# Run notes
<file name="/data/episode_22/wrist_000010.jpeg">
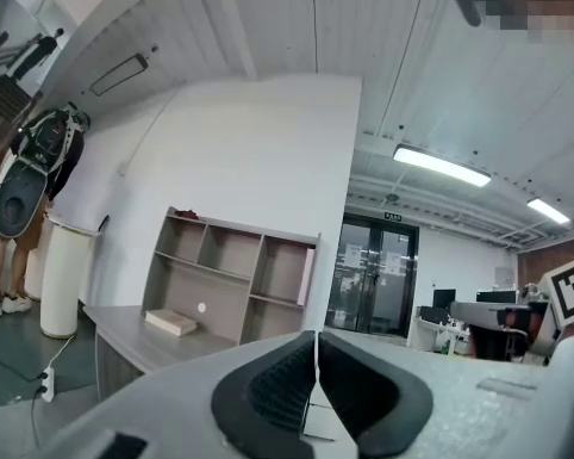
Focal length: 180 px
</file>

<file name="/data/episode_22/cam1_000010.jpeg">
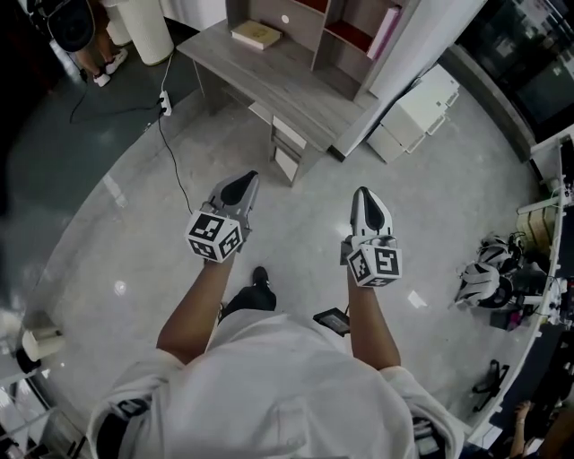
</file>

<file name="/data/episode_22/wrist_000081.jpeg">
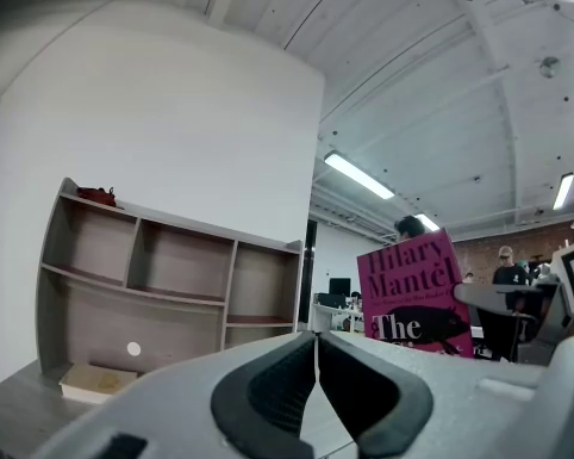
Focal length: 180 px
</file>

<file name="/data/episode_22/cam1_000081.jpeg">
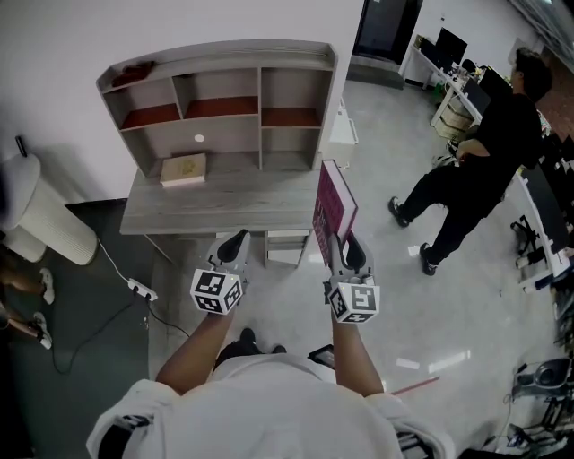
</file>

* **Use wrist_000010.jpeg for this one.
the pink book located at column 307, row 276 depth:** 71.4 centimetres.
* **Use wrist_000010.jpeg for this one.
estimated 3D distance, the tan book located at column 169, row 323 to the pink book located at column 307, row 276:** 69.6 centimetres.
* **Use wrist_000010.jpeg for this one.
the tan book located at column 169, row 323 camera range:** 72.9 centimetres.
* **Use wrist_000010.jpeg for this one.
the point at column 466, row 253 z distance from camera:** 283.4 centimetres.
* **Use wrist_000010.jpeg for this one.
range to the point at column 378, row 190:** 258.1 centimetres.
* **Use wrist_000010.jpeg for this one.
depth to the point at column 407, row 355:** 5.9 centimetres.
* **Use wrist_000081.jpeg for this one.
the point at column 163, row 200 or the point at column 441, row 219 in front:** The point at column 163, row 200.
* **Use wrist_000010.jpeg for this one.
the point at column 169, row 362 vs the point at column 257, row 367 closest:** The point at column 257, row 367.
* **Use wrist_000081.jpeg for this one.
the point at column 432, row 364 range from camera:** 4.8 centimetres.
